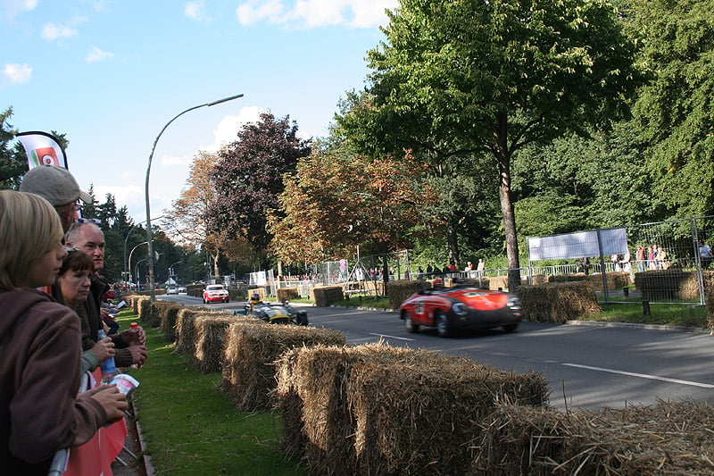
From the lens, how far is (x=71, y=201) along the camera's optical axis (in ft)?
11.9

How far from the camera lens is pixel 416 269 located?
59.3m

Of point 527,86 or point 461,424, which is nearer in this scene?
point 461,424

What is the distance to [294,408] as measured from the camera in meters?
5.47

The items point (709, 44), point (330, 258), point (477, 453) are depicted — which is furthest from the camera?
point (330, 258)

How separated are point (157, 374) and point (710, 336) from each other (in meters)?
11.0

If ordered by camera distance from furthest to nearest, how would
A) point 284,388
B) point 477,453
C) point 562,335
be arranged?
point 562,335 > point 284,388 > point 477,453

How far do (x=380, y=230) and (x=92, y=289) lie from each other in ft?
102

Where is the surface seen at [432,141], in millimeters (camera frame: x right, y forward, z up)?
(3123, 25750, 3992)

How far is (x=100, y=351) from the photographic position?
10.9 ft

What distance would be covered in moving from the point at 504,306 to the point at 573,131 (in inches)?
439

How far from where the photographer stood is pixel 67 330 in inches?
78.7

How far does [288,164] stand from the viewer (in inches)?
1975

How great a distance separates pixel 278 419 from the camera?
702 cm

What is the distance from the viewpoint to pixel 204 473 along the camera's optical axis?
533cm

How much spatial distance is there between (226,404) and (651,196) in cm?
3713

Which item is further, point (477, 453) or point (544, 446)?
point (477, 453)

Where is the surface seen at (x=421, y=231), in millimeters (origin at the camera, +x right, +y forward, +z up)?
(4341, 41719, 419)

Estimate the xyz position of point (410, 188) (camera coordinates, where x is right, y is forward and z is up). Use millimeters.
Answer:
(3427, 39469, 3116)

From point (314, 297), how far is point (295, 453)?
32993 millimetres

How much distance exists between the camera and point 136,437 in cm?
732

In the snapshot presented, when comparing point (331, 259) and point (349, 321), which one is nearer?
point (349, 321)

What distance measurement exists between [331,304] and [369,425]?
32.8 metres
